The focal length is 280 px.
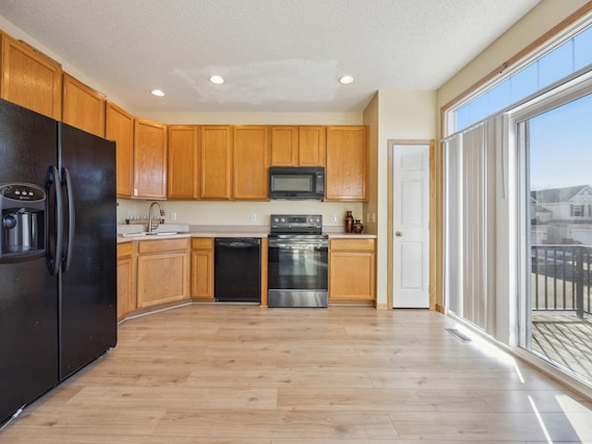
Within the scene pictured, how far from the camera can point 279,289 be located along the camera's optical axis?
3.50m

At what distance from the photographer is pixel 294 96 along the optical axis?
353 centimetres

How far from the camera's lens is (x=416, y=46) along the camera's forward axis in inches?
100

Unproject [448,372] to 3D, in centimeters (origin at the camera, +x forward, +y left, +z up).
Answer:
(201, -107, -106)

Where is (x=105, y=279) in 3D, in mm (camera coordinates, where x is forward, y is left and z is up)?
(2044, 1425, -427)

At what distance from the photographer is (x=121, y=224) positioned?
11.5 feet

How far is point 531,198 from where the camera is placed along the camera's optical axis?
223cm

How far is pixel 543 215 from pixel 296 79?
2.57 meters

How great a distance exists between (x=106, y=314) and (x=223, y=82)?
259cm

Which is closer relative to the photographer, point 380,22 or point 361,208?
point 380,22

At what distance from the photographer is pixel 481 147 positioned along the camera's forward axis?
2575 millimetres

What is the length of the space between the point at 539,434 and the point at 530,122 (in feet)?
6.70

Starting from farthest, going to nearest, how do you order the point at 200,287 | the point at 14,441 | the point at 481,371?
the point at 200,287 → the point at 481,371 → the point at 14,441

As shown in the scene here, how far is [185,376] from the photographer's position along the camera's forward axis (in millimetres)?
1867

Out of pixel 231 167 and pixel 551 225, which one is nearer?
pixel 551 225

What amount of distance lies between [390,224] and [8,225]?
3.31 m

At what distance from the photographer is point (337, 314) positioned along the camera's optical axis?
10.7ft

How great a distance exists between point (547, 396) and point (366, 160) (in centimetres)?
289

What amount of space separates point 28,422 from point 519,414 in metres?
2.63

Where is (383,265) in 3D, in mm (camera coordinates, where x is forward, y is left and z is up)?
(3464, -1056, -533)

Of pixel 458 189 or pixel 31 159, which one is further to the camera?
pixel 458 189

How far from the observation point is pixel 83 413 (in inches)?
58.9

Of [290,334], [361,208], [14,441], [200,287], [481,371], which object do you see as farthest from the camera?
[361,208]
